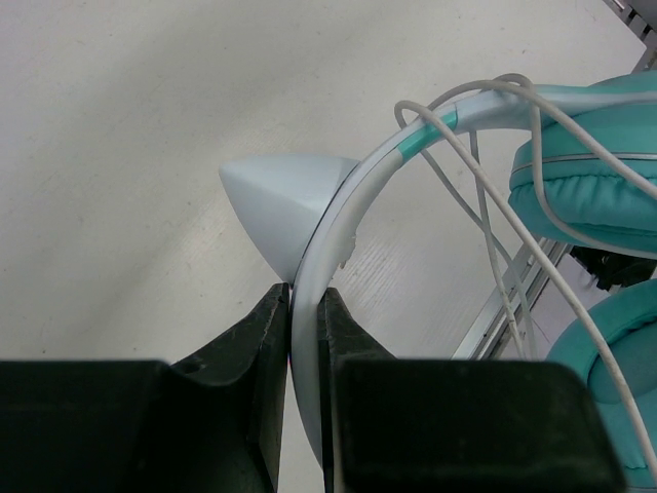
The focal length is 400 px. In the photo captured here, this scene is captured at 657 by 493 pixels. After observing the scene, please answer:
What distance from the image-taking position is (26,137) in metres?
0.333

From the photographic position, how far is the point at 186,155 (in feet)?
1.194

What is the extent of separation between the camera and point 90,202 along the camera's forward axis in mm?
340

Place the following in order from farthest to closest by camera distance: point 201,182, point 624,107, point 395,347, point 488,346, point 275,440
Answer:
point 488,346, point 395,347, point 201,182, point 624,107, point 275,440

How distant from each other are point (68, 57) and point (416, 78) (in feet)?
1.099

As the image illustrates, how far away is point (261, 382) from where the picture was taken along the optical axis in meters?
0.076

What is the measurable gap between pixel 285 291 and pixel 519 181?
94 mm

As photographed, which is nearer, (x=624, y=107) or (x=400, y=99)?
(x=624, y=107)

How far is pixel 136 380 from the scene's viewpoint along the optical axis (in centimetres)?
3.5

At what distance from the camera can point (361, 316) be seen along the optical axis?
390 mm

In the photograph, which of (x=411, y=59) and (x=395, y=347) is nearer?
(x=395, y=347)

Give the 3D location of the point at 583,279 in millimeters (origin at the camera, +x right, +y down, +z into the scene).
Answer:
(298, 33, 452)

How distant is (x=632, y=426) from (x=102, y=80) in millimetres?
427

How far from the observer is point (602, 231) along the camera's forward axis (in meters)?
0.135

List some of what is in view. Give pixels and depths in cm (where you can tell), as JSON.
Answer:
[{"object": "ear cups", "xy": [595, 195], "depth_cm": 12.6}, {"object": "thin cord", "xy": [493, 236]}, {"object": "thin white band", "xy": [339, 221]}]

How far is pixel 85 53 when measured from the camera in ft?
1.151

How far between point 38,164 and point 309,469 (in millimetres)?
353

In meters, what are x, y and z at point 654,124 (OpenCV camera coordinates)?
(0.102, -0.038, 0.122)
